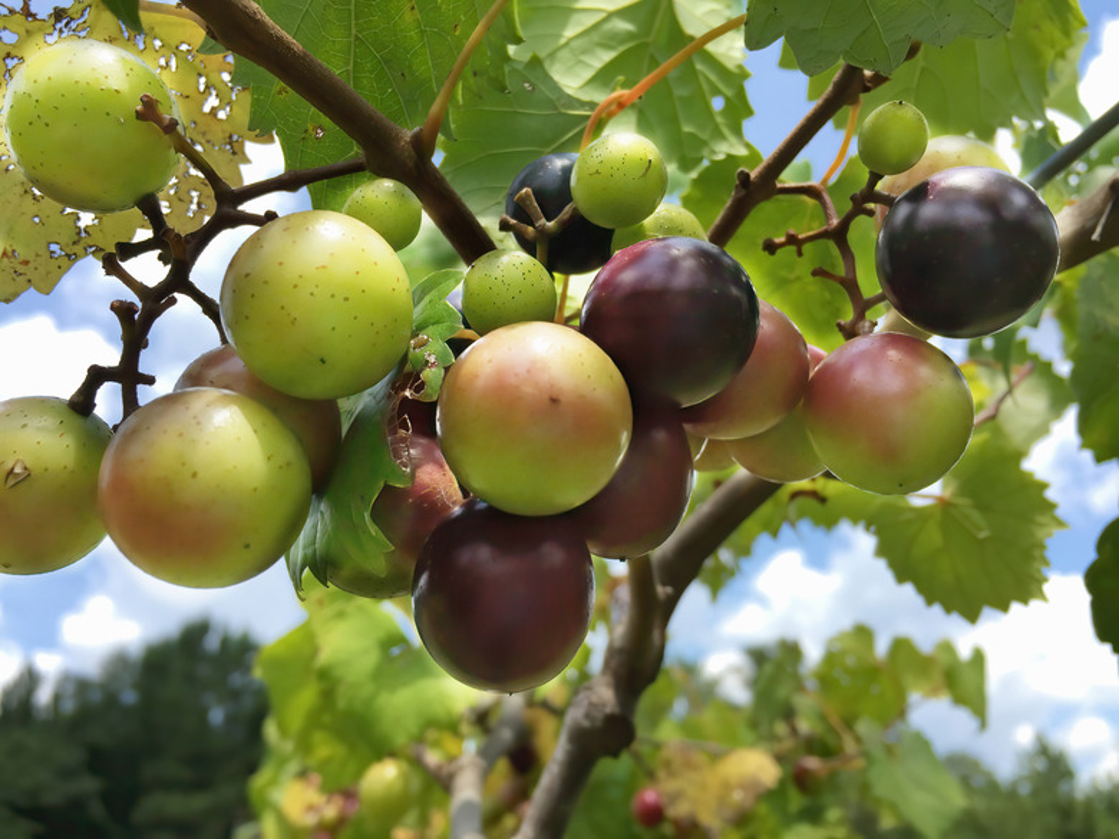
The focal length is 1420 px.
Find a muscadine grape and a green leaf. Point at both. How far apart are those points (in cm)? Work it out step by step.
Muscadine grape: pixel (204, 488), depth ≈ 16.4 cm
Green leaf: pixel (350, 502), depth ≈ 17.3 cm
Gap in the image plane ≈ 1.6 cm
Depth gap = 17.3 − 16.4 = 0.9 cm
Distance = √(gap in the image plane² + depth gap²) = √(1.6² + 0.9²) = 1.8 cm
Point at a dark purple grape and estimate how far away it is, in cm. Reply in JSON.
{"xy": [502, 597], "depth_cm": 16.8}
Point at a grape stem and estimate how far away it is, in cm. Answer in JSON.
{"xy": [653, 78], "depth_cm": 23.1}
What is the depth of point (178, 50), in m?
0.216
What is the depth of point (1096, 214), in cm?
25.8
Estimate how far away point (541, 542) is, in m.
0.172
